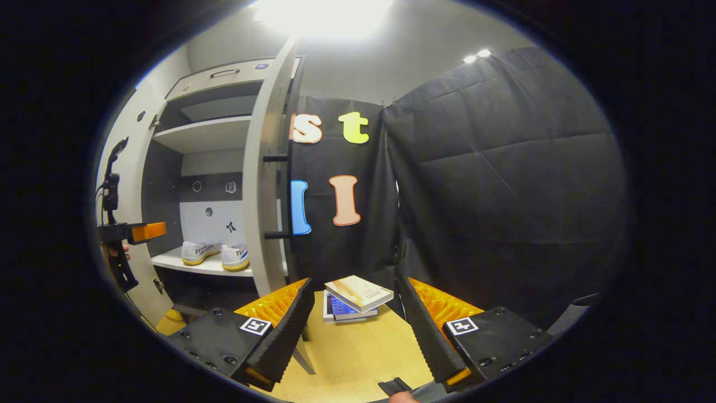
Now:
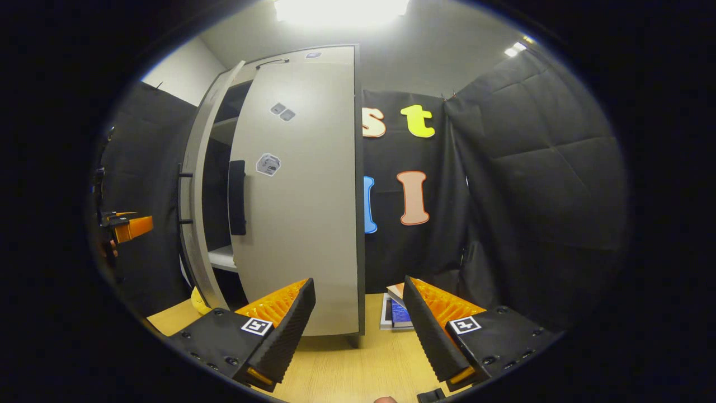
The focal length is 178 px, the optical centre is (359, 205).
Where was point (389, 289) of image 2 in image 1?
[327, 285]
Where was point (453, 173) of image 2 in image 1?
[385, 177]
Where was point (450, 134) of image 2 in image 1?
[383, 140]
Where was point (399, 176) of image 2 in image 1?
[331, 179]
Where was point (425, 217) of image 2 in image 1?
[356, 218]
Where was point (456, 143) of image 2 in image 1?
[388, 148]
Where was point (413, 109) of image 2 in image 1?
[351, 116]
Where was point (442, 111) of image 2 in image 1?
[379, 118]
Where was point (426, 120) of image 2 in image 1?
[362, 126]
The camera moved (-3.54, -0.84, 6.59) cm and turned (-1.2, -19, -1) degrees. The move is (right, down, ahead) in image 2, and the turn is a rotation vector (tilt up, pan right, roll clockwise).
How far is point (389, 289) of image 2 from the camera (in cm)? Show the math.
In image 1: (327, 285)
Lens distortion: too large to triangulate
Estimated depth ≈ 65.9 cm
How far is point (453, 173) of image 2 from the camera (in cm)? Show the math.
In image 1: (385, 177)
Lens distortion: too large to triangulate
Estimated depth ≈ 90.7 cm
